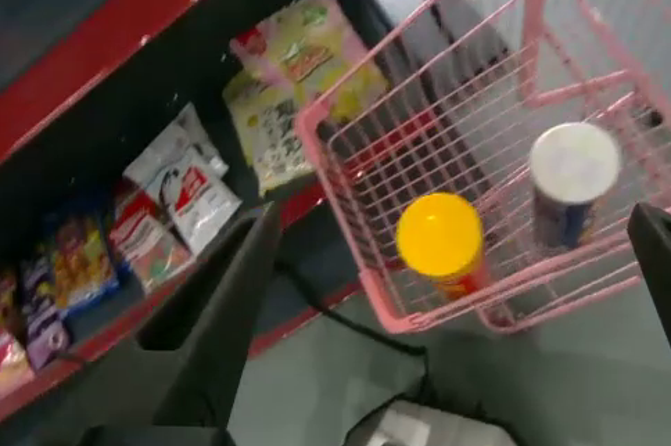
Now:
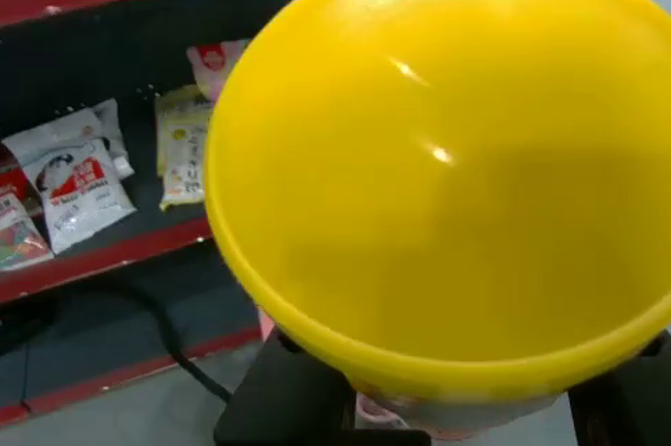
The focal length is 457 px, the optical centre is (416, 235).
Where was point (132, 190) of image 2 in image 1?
[233, 184]
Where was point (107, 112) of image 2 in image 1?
[188, 119]
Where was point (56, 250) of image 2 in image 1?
[195, 253]
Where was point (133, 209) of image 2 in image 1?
[240, 202]
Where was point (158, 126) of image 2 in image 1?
[234, 119]
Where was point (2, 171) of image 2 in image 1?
[133, 197]
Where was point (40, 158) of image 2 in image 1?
[155, 178]
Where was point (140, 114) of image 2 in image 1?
[215, 110]
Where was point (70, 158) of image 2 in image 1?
[176, 171]
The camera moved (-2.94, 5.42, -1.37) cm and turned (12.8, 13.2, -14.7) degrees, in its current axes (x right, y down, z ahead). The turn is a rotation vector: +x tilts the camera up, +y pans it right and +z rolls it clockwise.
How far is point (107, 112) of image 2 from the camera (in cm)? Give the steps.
Same point in image 1: (188, 119)
Lens distortion: small
With the camera's turn undone = (188, 119) rotated by (-12.8, -13.2, 14.7) degrees = (84, 141)
Shift in y = 141 - 112 = 29 px
Pixels from centre = 141 - 235 = -94 px
Depth = (focal length · move down - pixels from centre · move ahead) / shift = (457 · 5.42 - (-94) · (-1.37)) / 29 = (2476.94 - 128.78) / 29 = 2348.16 / 29 = 81.0 cm
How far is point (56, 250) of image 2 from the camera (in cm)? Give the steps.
Same point in image 1: (195, 253)
Lens distortion: small
With the camera's turn undone = (195, 253) rotated by (-12.8, -13.2, 14.7) degrees = (29, 285)
Shift in y = 285 - 250 = 35 px
Pixels from centre = 285 - 235 = 50 px
Depth = (focal length · move down - pixels from centre · move ahead) / shift = (457 · 5.42 - 50 · (-1.37)) / 35 = (2476.94 - (-68.5)) / 35 = 2545.44 / 35 = 72.7 cm
